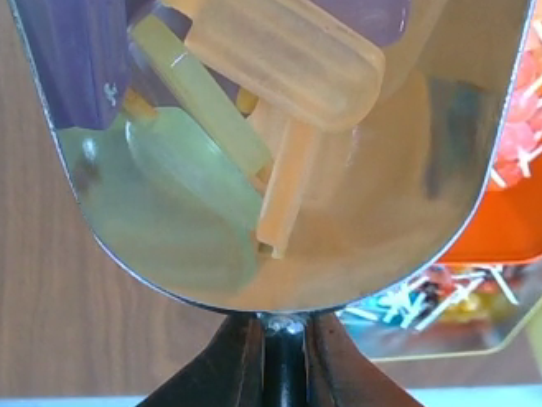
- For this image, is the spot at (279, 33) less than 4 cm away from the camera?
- No.
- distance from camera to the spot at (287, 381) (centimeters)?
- Maybe 10.6 cm.
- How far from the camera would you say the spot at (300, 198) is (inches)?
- 4.3 in, roughly.
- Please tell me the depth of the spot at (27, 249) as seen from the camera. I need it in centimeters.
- 37.5 cm from the camera.
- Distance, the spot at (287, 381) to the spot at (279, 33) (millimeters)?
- Looks like 55 mm.
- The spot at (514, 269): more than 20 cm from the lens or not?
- Yes.
